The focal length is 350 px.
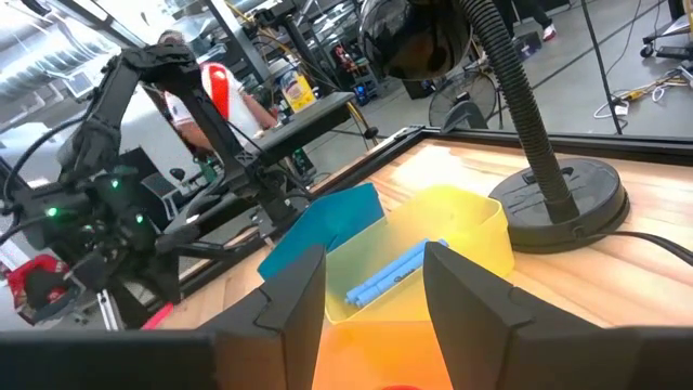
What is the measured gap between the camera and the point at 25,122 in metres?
4.359

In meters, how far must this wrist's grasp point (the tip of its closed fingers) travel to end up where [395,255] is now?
0.324

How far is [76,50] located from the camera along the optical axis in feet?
13.663

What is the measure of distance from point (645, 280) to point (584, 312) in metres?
0.050

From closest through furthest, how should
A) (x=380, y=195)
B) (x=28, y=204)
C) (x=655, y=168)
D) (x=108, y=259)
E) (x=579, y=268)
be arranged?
(x=579, y=268) < (x=655, y=168) < (x=28, y=204) < (x=108, y=259) < (x=380, y=195)

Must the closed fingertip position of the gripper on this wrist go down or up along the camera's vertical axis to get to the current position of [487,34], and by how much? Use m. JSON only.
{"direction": "up", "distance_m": 0.150}

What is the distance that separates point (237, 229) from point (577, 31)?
4721 millimetres

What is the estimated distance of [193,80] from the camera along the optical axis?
647mm

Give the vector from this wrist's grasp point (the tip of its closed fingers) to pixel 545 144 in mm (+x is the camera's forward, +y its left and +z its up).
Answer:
(187, -161, 64)

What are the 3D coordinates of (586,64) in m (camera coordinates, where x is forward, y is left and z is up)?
(3.204, -2.237, 1.228)

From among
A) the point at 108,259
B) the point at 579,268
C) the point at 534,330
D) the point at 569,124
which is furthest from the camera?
the point at 569,124

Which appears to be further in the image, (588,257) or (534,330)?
(588,257)

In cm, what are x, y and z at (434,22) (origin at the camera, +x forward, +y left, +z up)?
(34.8, -9.1, 17.5)

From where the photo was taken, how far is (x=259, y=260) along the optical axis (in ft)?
2.278

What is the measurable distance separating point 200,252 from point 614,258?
69.0 cm

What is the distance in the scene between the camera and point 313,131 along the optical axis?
1050 mm

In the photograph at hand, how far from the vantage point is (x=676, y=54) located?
2557 millimetres

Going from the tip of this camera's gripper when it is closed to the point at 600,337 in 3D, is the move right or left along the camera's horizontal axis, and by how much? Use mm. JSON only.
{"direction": "right", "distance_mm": 21}

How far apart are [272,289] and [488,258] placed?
11.29 inches

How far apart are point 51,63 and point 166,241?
5.137m

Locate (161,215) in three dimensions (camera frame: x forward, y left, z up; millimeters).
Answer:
(5351, 2776, -263)

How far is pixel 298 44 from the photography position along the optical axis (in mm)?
1359

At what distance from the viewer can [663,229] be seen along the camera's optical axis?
28.6 cm

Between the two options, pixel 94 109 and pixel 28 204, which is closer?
pixel 28 204

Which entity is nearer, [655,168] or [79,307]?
[655,168]

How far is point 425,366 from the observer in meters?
0.267

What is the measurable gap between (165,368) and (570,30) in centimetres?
542.0
